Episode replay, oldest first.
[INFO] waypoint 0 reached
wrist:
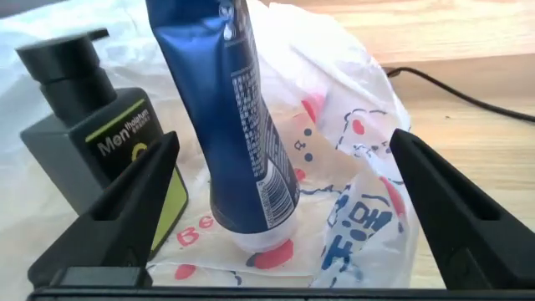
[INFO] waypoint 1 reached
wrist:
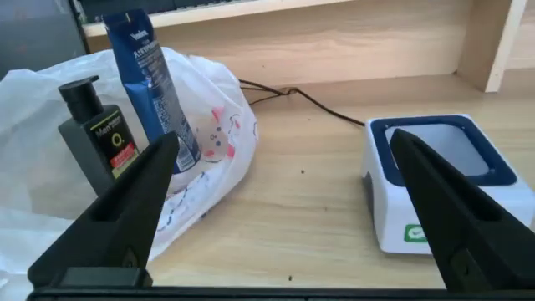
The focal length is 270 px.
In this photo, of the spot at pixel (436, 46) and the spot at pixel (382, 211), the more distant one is the spot at pixel (436, 46).
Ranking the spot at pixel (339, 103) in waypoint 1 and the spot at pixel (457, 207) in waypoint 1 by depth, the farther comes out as the spot at pixel (339, 103) in waypoint 1.
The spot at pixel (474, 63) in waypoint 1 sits seventeen inches from the camera.
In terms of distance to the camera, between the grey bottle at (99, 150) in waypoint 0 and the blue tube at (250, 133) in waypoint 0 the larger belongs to the grey bottle.
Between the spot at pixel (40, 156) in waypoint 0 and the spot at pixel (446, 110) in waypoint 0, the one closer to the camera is the spot at pixel (40, 156) in waypoint 0.
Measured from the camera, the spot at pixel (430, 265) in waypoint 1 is eight inches away.
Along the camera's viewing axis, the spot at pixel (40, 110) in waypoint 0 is seven inches out.
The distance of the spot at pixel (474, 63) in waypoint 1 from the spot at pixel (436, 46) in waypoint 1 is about three inches.
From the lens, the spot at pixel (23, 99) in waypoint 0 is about six inches away.
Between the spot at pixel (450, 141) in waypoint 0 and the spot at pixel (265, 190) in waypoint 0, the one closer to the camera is the spot at pixel (265, 190) in waypoint 0.
